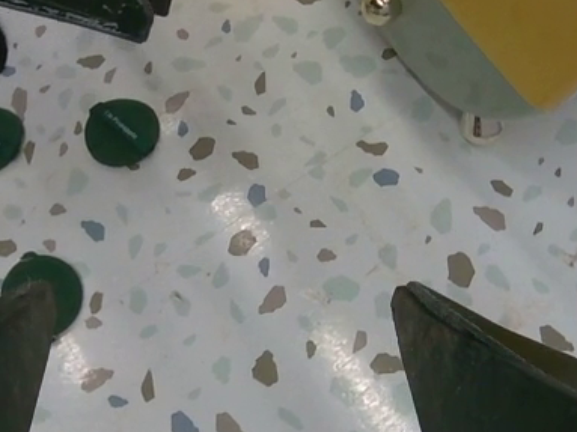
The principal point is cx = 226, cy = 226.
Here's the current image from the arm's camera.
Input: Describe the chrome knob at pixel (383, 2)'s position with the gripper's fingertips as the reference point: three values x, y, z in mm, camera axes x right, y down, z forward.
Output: (91, -145, 187)
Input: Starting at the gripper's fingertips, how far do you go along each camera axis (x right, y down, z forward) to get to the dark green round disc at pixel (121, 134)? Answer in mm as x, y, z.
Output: (-68, -79, 246)
